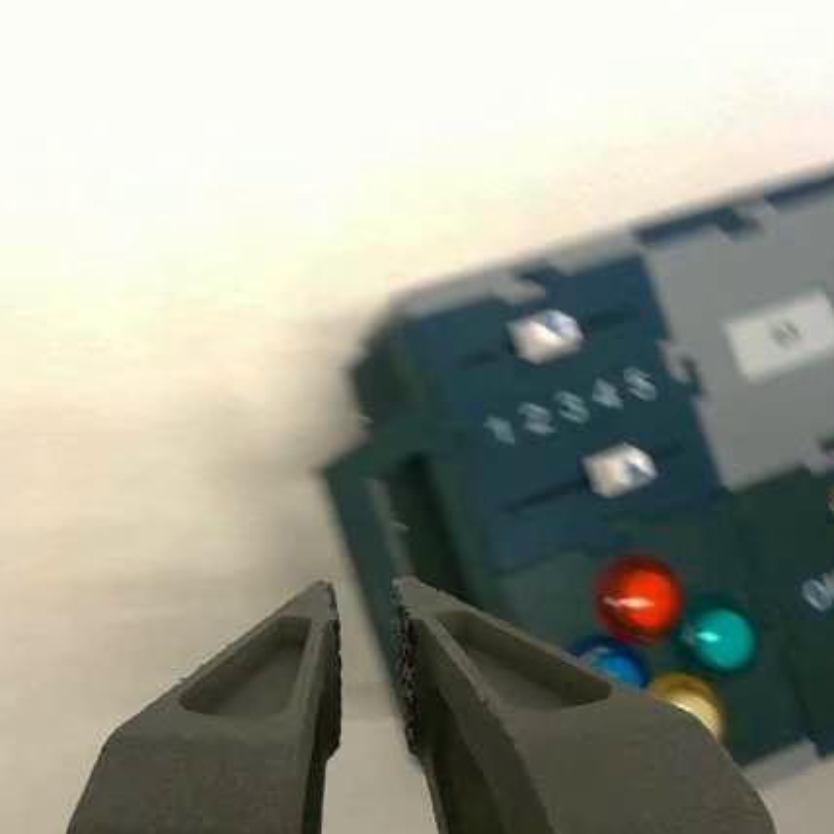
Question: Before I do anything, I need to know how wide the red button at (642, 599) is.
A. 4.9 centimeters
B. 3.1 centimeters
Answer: B

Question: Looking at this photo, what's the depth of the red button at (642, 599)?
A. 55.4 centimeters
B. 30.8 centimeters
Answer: B

